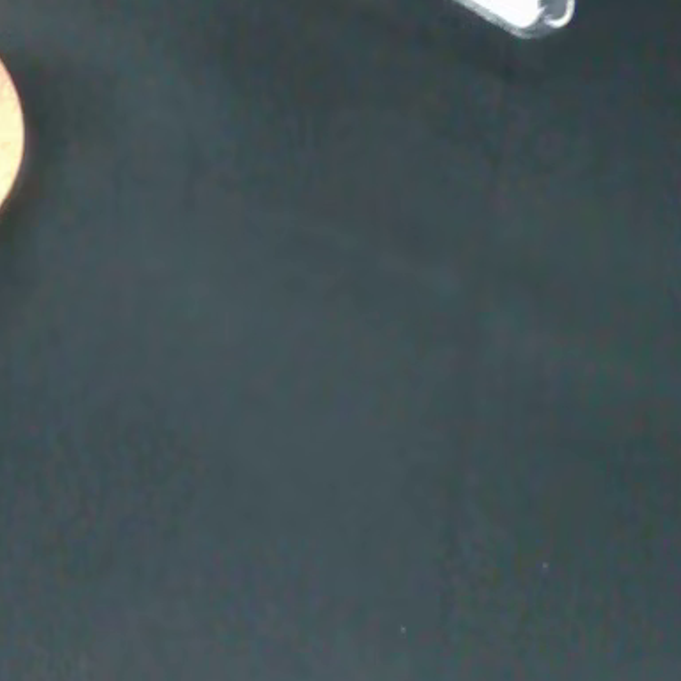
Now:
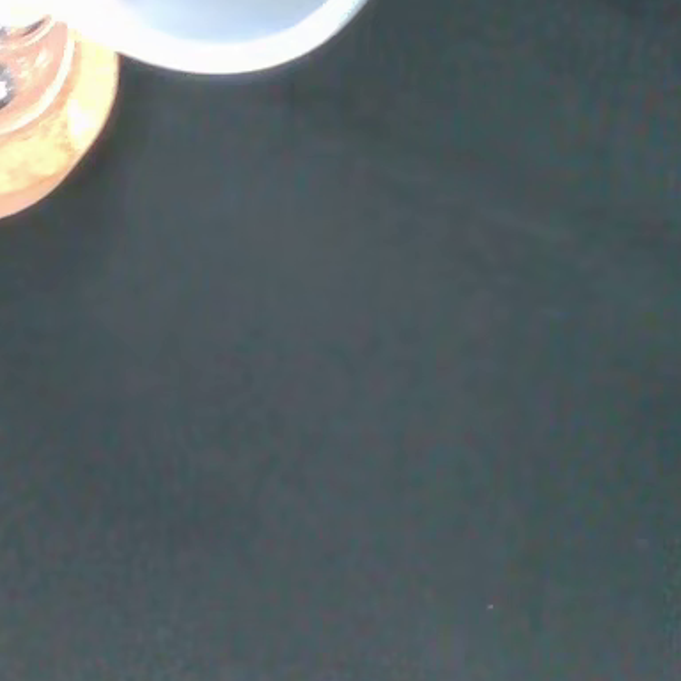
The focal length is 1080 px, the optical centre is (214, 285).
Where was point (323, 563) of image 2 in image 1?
[235, 595]
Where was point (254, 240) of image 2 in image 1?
[161, 291]
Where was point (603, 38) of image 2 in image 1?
[482, 99]
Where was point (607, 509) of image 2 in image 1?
[504, 536]
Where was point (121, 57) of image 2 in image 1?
[27, 122]
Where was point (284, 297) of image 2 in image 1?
[191, 343]
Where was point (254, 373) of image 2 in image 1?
[164, 416]
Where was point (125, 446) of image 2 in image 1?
[40, 489]
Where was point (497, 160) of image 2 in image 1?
[388, 212]
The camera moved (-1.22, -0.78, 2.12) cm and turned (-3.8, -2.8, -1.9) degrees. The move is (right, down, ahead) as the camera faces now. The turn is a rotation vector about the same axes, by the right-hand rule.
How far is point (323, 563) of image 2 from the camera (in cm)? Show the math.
Same point in image 1: (235, 595)
Lens distortion: small
Corrected for the turn = (235, 595) rotated by (3.8, 2.8, 1.9) degrees = (278, 521)
Disparity in x = 278 - 323 = -45 px
Pixels from centre = 278 - 214 = 64 px
Depth = (focal length * move right - pixels from centre * move ahead) / disparity = (1080 * (-1.22) - 64 * 2.12) / (-45) = (-1317.6 - 135.68) / (-45) = -1453.28 / (-45) = 32.3 cm
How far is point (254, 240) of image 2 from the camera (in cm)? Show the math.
Same point in image 1: (161, 291)
Lens distortion: small
Corrected for the turn = (161, 291) rotated by (3.8, 2.8, 1.9) degrees = (215, 218)
Disparity in x = 215 - 254 = -39 px
Pixels from centre = 215 - 214 = 1 px
Depth = (focal length * move right - pixels from centre * move ahead) / disparity = (1080 * (-1.22) - 1 * 2.12) / (-39) = (-1317.6 - 2.12) / (-39) = -1319.72 / (-39) = 33.8 cm
